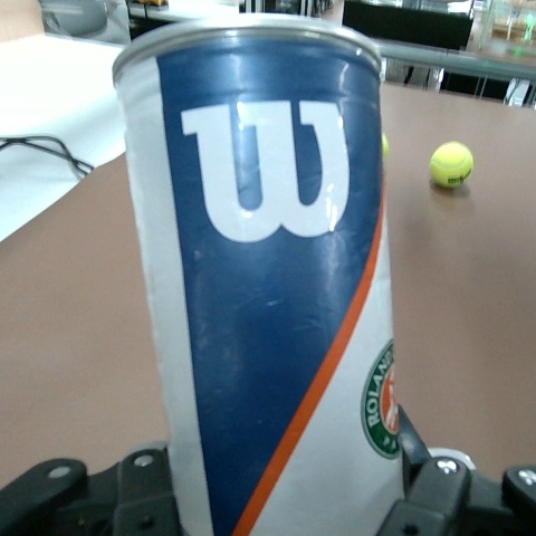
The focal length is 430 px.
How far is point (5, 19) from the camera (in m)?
1.121
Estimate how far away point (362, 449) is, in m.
0.102
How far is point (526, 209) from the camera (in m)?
0.685
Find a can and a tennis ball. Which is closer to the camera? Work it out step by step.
Can: at (251, 111), depth ≈ 8.8 cm
Tennis ball: at (452, 161), depth ≈ 68.0 cm
Depths: 8.8 < 68.0
Answer: can
